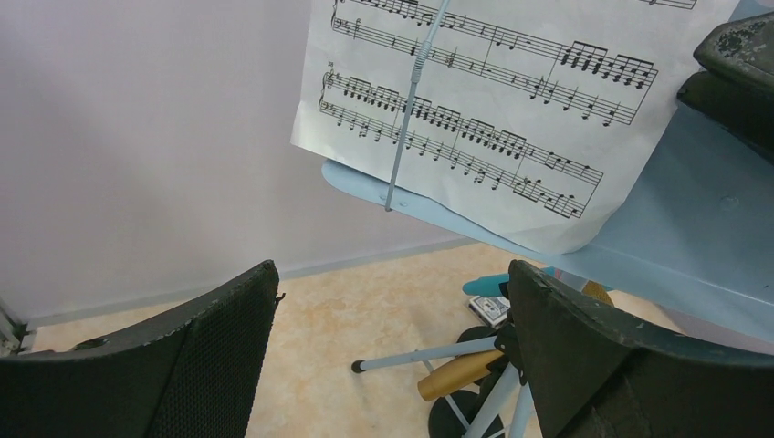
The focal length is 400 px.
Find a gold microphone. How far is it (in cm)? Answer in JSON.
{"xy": [456, 372], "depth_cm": 44.1}
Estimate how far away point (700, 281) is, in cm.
22.3
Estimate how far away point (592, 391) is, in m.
0.09
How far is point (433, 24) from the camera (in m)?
0.22
